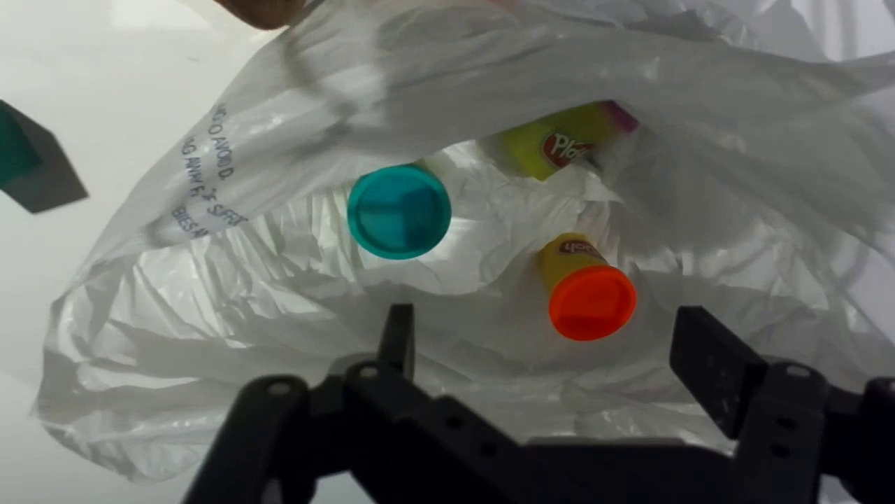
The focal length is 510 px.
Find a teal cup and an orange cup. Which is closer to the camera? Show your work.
Teal cup: pixel (400, 211), depth ≈ 25.2 cm
Orange cup: pixel (586, 291), depth ≈ 29.4 cm
Compare the depths: 25.2 < 29.4
Closer to the camera: teal cup
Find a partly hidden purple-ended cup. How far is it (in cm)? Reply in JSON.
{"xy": [568, 138], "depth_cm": 25.3}
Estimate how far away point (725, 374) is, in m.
0.130
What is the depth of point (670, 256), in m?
0.338
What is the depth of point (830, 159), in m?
0.167
